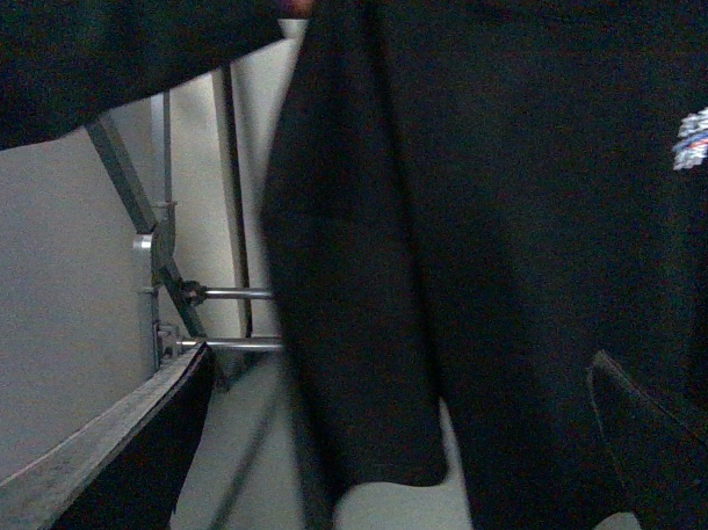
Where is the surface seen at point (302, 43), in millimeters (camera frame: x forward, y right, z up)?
(210, -23, 100)

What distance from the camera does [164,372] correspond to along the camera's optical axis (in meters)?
0.085

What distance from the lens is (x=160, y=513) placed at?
79mm

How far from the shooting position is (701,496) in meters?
0.071

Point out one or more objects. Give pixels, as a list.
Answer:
- shirt (506, 223)

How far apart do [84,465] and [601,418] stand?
95 millimetres

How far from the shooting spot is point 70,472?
0.203 ft

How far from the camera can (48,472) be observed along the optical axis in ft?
0.203

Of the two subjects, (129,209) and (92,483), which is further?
(129,209)

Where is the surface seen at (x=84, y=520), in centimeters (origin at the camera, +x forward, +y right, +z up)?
(6.0, -3.6, -3.4)

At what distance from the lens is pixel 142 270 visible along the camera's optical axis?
0.872 metres

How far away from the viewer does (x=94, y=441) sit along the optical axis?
0.221ft

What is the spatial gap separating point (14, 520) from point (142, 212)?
86.4 centimetres

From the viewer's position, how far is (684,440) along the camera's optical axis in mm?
73

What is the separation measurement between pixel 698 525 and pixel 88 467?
0.302 feet

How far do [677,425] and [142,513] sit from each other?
3.49 inches
